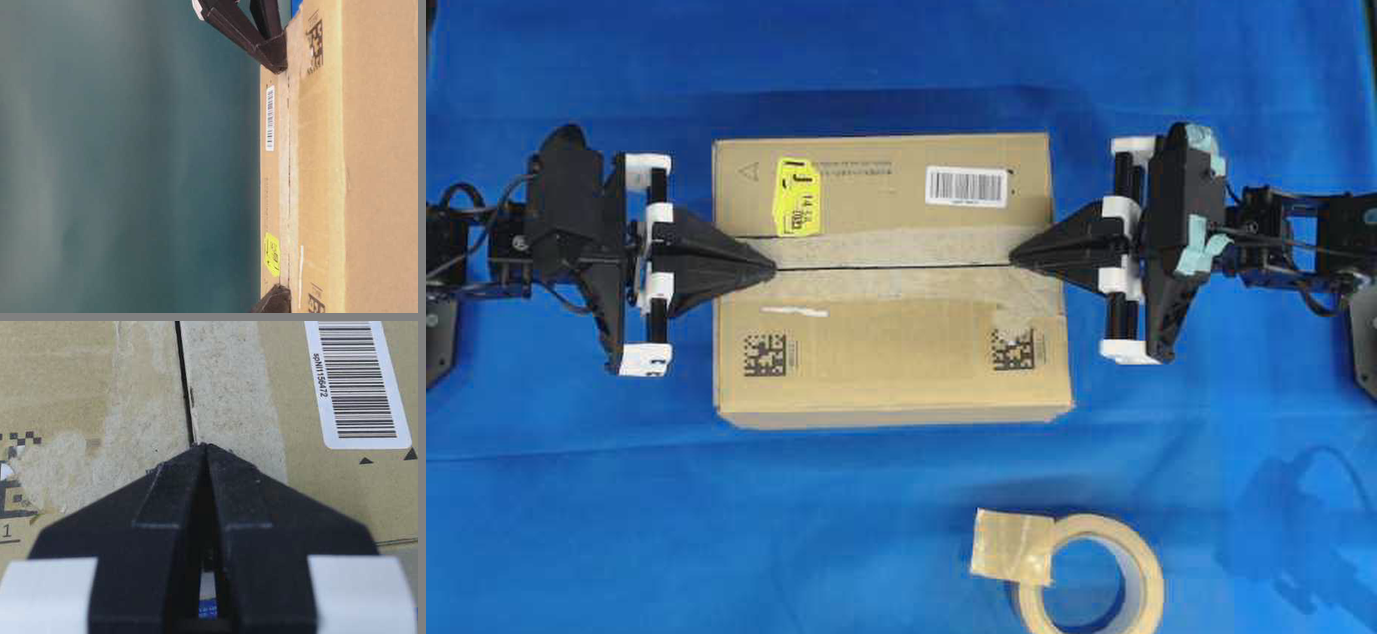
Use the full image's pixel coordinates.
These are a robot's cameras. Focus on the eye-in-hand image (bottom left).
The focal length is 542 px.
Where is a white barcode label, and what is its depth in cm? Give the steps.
Position in the image: (358, 378)
Edges: (314, 387), (395, 374)
Span in the image = sqrt((395 - 314)^2 + (387 - 374)^2) = 82 px
Physical span: about 3.0 cm
Distance = focal length * physical span / span in the image = 542 * 3.0 / 82 = 19.8 cm
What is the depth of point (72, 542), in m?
0.09
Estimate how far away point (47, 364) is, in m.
0.20
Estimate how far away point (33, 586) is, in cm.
7.9
